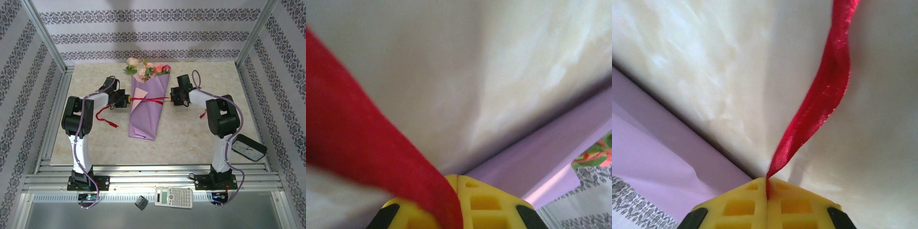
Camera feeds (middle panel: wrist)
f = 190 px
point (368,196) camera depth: 3.4 inches.
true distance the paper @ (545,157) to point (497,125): 1.5 inches.
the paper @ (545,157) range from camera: 4.4 inches.
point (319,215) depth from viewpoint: 3.0 inches.
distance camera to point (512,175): 4.4 inches.
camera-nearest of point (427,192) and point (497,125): Point (427,192).
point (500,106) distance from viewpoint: 3.4 inches.
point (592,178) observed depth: 17.8 inches.
